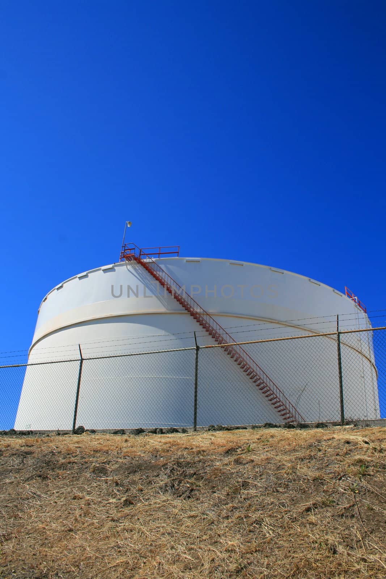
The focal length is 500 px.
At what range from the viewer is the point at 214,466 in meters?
6.70

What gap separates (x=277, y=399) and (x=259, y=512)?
11.1 meters

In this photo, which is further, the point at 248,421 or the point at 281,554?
the point at 248,421

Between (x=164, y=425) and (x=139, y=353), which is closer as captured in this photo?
(x=139, y=353)

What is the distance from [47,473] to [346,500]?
4.48 meters

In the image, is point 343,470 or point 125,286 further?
point 125,286

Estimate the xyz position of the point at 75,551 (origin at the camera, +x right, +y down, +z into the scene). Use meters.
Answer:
(-1.23, 2.73, 5.18)

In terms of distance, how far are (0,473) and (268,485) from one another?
14.3 ft

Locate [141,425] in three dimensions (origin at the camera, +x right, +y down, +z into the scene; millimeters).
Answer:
(-1597, 4253, 15523)

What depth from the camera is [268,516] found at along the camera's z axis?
5.19 m

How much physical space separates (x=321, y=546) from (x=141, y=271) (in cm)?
1449

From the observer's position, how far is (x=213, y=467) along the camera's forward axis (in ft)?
21.9

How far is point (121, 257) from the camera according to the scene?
19.5m

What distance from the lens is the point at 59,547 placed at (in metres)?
5.30

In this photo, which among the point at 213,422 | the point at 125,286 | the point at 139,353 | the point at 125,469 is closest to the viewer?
the point at 125,469

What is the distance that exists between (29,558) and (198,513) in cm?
182

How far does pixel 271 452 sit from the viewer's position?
695 centimetres

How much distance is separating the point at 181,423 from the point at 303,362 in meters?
4.72

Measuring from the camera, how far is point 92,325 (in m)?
18.2

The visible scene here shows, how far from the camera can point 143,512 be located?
582 cm

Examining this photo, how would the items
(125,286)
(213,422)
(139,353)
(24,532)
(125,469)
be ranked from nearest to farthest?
1. (24,532)
2. (125,469)
3. (139,353)
4. (213,422)
5. (125,286)

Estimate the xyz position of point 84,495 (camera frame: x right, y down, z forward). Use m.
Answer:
(-1.42, 2.70, 6.48)

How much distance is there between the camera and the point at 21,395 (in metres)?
19.9
